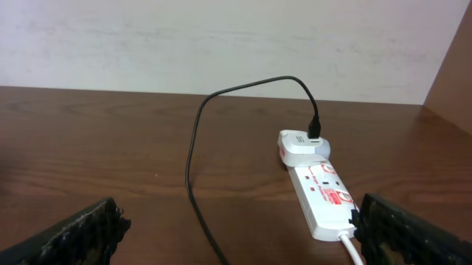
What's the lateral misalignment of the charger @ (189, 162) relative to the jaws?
6.8 centimeters to the left

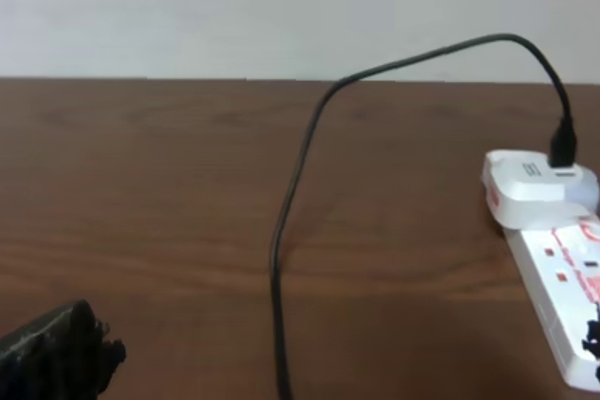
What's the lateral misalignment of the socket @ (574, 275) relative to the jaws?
13.7 centimeters to the right

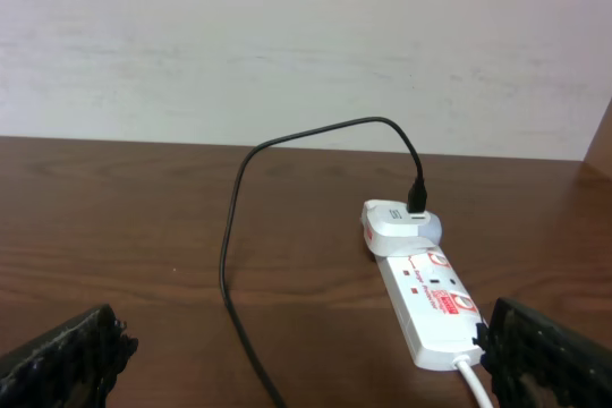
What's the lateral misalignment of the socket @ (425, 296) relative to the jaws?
10.5 centimeters to the right

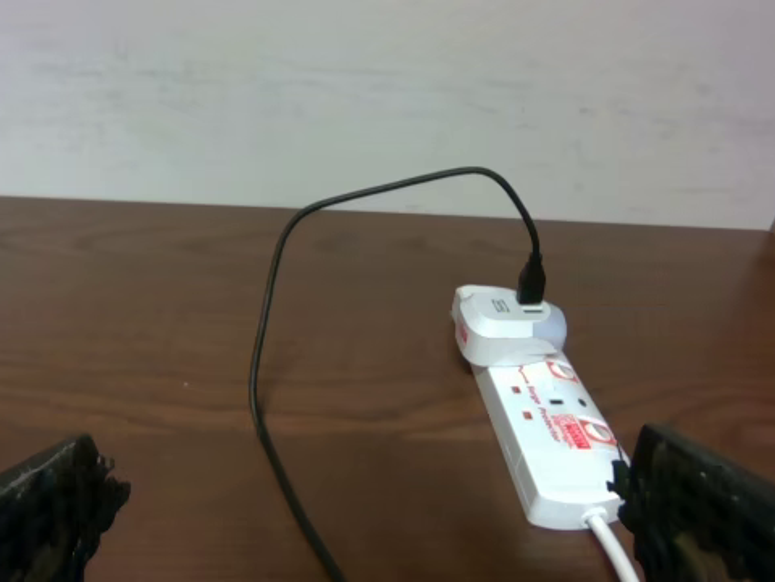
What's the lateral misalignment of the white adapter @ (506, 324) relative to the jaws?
9.6 centimeters to the right

